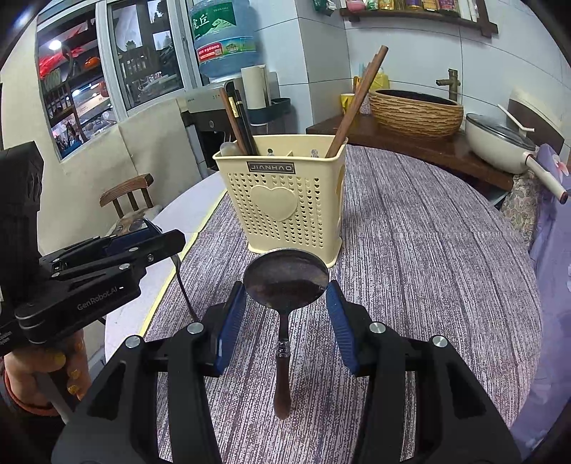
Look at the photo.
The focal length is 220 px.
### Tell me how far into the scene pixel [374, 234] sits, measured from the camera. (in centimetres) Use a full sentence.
Relative to the camera, pixel [374, 234] sits at a depth of 31.5 centimetres.

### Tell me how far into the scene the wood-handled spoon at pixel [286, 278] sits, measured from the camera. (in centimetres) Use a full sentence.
Relative to the camera, the wood-handled spoon at pixel [286, 278] sits at a depth of 11.9 centimetres.

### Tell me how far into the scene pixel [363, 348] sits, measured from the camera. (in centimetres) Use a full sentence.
Relative to the camera, pixel [363, 348] sits at a depth of 6.9 centimetres.

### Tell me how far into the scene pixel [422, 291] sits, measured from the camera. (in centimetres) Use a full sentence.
Relative to the camera, pixel [422, 291] sits at a depth of 23.0 centimetres.

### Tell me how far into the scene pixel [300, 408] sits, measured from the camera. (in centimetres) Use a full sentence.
Relative to the camera, pixel [300, 408] sits at a depth of 15.8 centimetres.

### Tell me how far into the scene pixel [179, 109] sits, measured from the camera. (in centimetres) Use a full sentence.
Relative to the camera, pixel [179, 109] sits at a depth of 83.0 centimetres.

